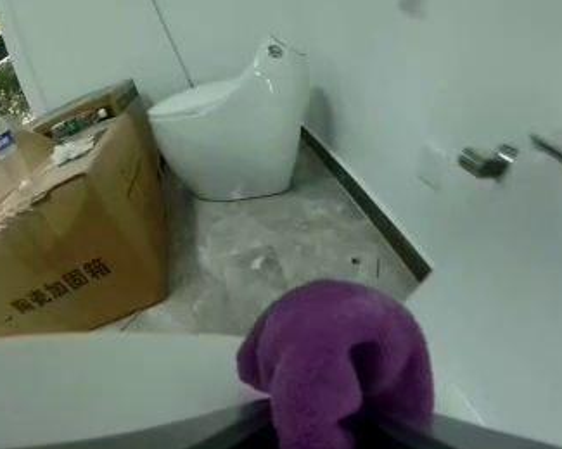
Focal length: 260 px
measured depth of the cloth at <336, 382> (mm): 68
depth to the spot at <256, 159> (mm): 1040
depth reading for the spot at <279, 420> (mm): 68
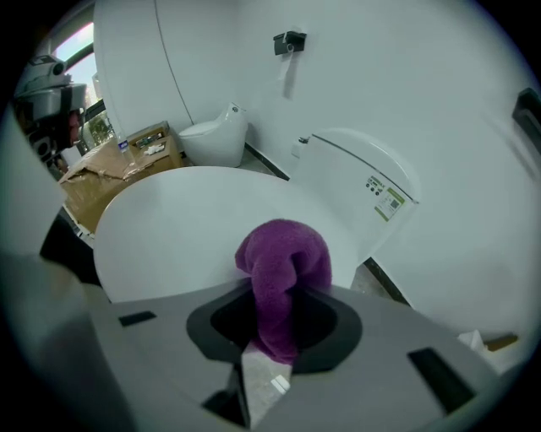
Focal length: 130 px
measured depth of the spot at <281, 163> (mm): 1100
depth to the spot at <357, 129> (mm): 458
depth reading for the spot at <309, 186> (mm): 447
